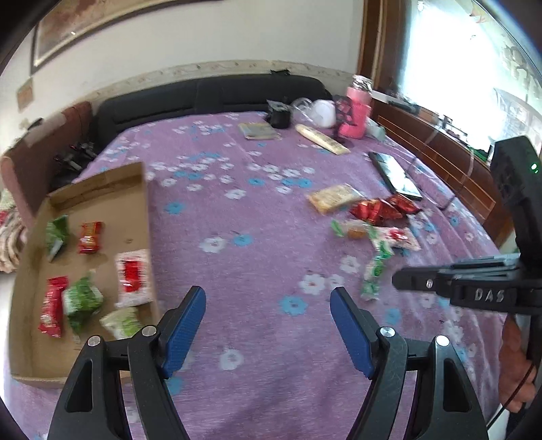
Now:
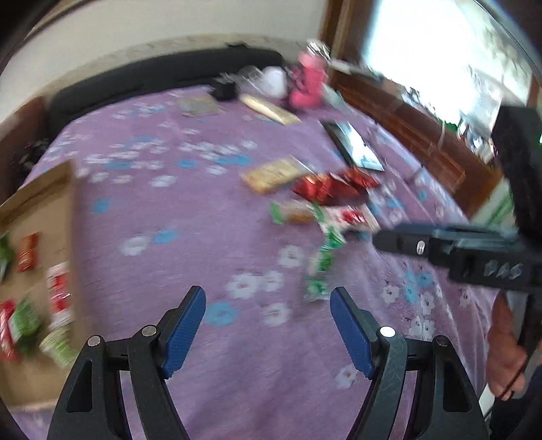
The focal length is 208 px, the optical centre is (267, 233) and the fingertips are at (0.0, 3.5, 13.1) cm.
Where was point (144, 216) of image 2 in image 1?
[219, 221]
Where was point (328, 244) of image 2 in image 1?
[379, 255]
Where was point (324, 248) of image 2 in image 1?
[376, 258]
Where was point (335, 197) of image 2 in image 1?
[384, 218]
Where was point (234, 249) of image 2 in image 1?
[303, 255]
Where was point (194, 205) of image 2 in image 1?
[265, 217]
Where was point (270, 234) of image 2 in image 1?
[333, 246]
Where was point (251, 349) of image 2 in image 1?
[318, 335]
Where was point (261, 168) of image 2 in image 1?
[323, 192]
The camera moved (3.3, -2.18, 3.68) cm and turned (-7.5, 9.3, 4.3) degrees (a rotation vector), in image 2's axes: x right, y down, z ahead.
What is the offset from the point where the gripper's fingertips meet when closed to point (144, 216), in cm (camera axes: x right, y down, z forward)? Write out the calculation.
Same point in image 1: (219, 221)
Lens distortion: too large to triangulate
Depth ≈ 19.3 cm
Right of the camera ≈ -13.2 cm
Down from the camera ≈ -1.8 cm
Offset = (right, down, depth) - fingertips = (-13.2, -1.8, 19.3) - (0.0, 3.5, 13.1) = (-13.2, -5.3, 6.2) cm
Between the fingers? no
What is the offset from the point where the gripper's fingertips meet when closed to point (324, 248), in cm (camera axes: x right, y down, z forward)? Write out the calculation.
Same point in image 1: (376, 258)
Lens distortion: too large to triangulate
Depth ≈ 18.2 cm
Right of the camera = (x - centre x) · depth / focal length = (324 - 267) · 18.2 / 208 = 5.0 cm
Down from the camera = (y - centre y) · depth / focal length = (248 - 233) · 18.2 / 208 = 1.3 cm
Offset = (right, down, depth) - fingertips = (5.0, 1.3, 18.2) - (0.0, 3.5, 13.1) = (5.0, -2.2, 5.1) cm
Between the fingers? no
